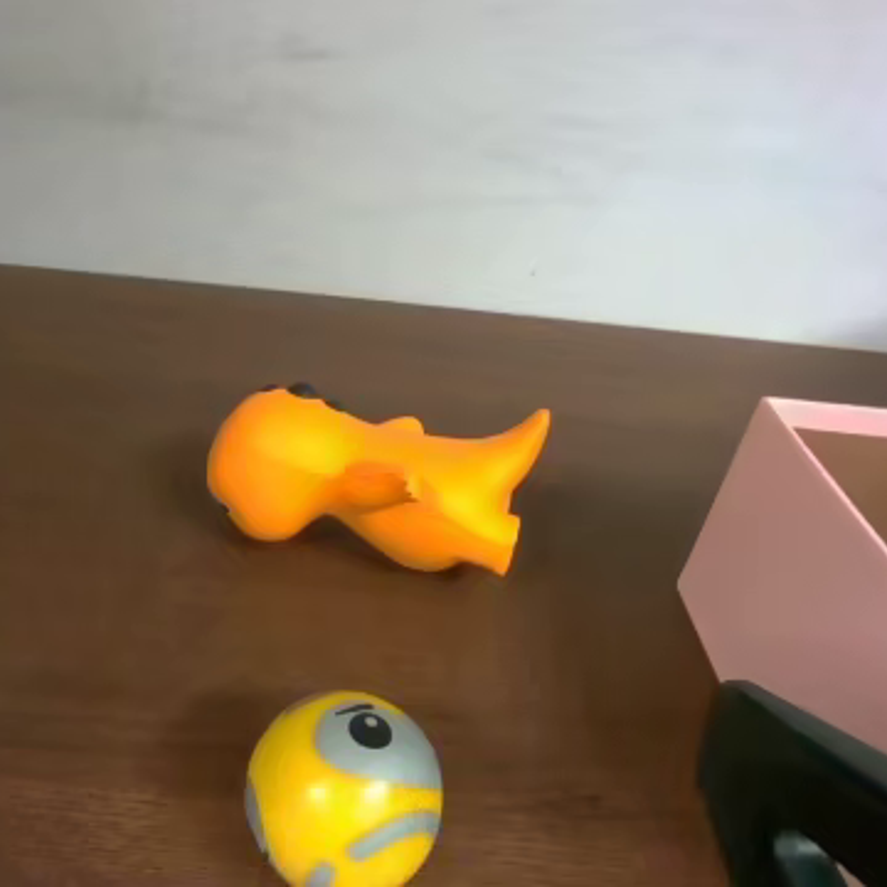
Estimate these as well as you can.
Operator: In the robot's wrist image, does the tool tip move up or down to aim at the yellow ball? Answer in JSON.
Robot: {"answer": "down"}
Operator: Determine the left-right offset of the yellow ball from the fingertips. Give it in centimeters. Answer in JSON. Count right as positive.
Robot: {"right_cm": 0.5}
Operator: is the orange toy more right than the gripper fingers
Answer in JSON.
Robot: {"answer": true}
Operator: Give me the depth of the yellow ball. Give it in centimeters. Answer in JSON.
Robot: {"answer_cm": 21.9}
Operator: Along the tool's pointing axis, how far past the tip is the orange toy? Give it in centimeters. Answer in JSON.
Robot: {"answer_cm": 21.0}
